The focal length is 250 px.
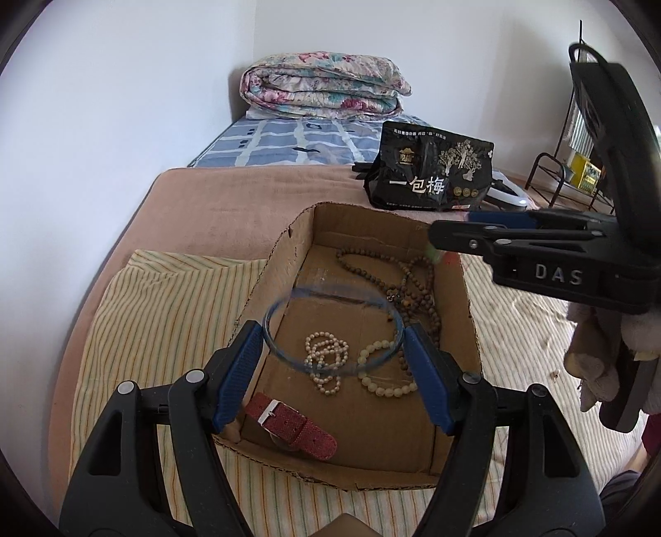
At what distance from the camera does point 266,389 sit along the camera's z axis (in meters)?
0.184

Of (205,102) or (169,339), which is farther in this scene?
(205,102)

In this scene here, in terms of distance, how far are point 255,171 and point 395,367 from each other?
44.3 centimetres

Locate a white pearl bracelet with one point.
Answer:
[326,355]

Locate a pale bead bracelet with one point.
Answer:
(383, 371)

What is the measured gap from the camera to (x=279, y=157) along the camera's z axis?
0.579 meters

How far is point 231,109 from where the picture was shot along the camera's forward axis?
0.892 m

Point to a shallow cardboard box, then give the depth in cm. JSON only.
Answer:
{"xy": [455, 317], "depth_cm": 21.0}

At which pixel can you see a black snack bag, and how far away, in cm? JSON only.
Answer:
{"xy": [429, 174], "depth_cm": 39.1}

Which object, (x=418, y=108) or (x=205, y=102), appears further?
(x=418, y=108)

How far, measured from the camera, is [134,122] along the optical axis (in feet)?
0.991

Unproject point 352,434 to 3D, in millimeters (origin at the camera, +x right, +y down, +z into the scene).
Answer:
(16, 134, 162)

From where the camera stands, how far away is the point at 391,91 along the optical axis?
0.919m

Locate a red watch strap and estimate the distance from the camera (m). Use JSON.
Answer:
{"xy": [288, 425], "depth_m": 0.119}

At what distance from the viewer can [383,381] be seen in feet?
0.645

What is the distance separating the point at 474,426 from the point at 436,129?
0.418 m

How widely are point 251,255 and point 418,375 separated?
0.844 feet

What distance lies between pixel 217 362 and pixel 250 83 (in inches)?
42.68

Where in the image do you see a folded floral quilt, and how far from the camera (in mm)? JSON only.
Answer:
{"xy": [326, 84], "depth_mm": 889}

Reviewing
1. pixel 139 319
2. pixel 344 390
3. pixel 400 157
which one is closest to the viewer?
pixel 344 390

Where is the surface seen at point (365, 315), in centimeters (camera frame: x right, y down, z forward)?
(3.4, 5.5, 24.7)

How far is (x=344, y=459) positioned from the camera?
14.7 centimetres

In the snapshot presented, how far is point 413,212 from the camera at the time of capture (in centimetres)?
42.3
